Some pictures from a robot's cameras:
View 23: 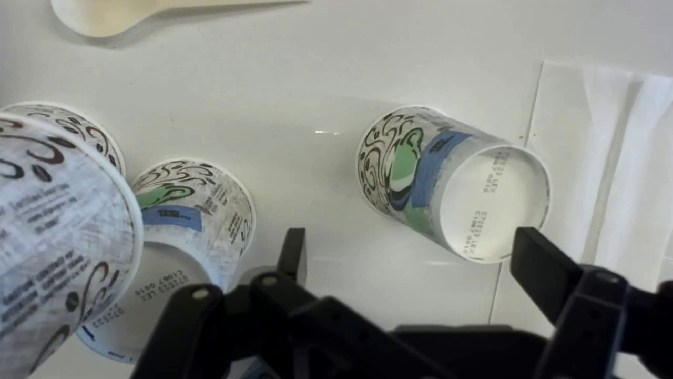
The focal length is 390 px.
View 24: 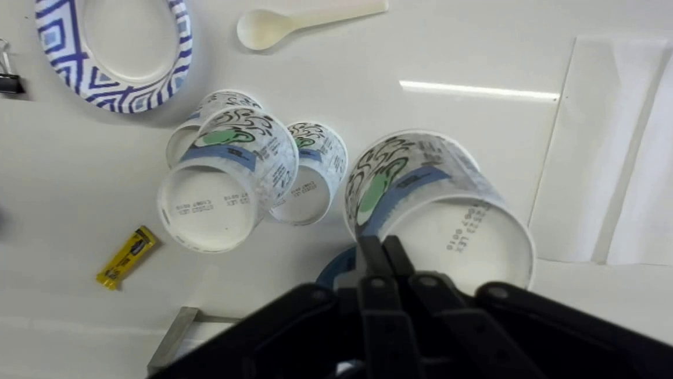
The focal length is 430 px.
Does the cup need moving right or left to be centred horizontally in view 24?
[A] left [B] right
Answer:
B
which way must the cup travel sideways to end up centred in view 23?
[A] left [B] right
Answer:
A
